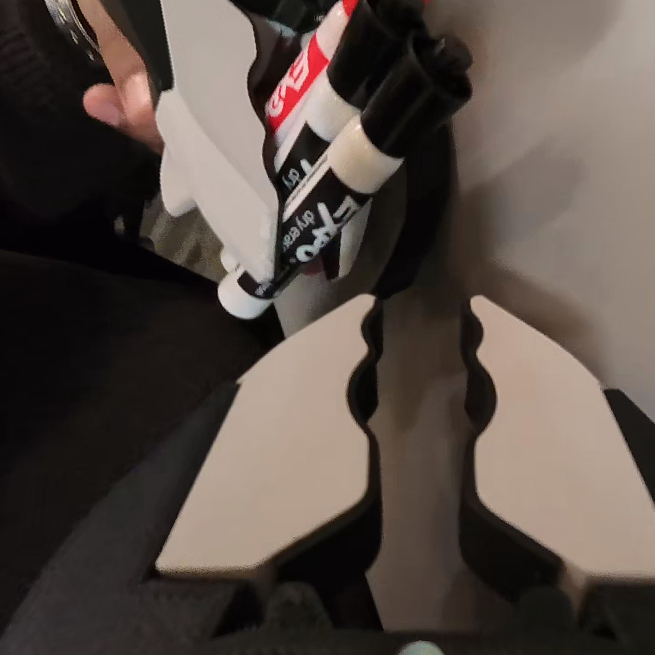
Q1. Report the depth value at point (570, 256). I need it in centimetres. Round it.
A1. 13 centimetres.

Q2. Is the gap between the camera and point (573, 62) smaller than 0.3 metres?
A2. Yes.

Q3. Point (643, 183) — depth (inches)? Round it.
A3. 5 inches.

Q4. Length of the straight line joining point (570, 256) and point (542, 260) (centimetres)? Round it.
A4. 1 centimetre.

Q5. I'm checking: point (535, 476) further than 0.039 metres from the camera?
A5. Yes.

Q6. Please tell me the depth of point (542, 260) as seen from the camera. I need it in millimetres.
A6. 138 millimetres.

